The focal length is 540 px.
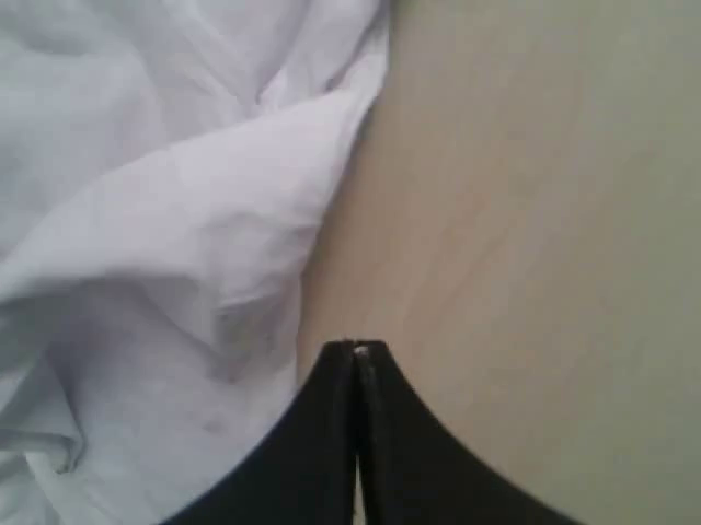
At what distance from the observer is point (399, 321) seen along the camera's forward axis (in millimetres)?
176

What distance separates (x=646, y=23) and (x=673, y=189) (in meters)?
0.04

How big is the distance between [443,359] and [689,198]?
0.08 metres

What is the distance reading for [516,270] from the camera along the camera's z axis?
0.16 m

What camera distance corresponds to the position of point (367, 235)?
0.561 feet

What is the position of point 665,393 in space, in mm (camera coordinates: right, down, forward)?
(90, 44, 155)

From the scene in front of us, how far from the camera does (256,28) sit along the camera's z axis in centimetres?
16.4

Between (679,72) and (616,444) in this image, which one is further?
(616,444)

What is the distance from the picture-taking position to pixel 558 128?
146mm

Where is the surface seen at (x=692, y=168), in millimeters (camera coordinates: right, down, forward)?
(87, -18, 138)

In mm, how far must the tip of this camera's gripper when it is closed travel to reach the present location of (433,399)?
69

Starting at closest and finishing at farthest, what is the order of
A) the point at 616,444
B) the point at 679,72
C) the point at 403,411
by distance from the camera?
the point at 403,411, the point at 679,72, the point at 616,444

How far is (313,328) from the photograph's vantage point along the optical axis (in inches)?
7.34

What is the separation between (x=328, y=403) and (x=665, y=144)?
0.362 ft

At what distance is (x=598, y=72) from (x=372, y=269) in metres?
0.08

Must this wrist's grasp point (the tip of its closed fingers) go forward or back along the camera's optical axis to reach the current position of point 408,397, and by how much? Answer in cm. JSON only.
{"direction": "back", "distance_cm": 2.9}

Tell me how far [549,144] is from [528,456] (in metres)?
0.10

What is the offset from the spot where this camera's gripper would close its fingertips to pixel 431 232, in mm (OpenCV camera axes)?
(24, -34, 45)

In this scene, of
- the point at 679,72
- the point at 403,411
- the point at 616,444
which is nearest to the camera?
the point at 403,411

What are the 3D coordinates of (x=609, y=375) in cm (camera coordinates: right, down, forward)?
(7.6, 4.0, 15.8)

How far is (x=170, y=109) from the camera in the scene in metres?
0.18

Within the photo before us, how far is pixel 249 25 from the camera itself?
16.4 cm

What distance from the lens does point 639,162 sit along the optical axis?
0.465 feet

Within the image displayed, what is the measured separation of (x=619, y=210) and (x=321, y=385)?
99 millimetres

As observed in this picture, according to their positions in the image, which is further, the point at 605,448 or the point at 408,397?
the point at 605,448

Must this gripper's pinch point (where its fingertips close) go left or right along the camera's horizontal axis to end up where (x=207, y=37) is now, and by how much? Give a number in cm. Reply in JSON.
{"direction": "left", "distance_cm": 4.5}

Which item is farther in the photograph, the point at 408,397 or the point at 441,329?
the point at 441,329
